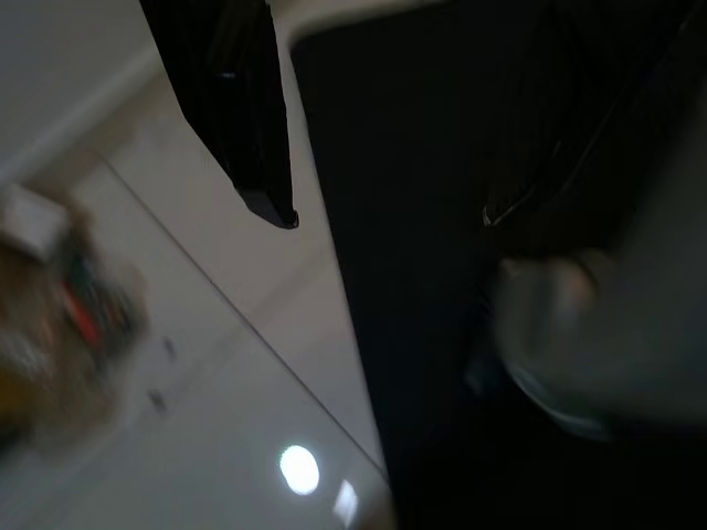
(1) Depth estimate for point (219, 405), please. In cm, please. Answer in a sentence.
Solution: The depth of point (219, 405) is 61.9 centimetres.
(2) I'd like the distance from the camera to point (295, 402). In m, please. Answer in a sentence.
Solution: Point (295, 402) lies at roughly 0.613 metres from the camera.
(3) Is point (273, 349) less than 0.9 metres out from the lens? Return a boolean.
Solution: True
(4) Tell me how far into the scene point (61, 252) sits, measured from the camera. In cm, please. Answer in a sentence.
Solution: The range from the camera to point (61, 252) is 61.4 centimetres.
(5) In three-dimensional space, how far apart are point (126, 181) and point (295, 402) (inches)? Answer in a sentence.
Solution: In the real scene, point (126, 181) and point (295, 402) are separated by 17.5 inches, point to point.
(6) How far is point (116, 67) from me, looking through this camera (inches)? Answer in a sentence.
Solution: The camera sees point (116, 67) at a depth of 24.2 inches.
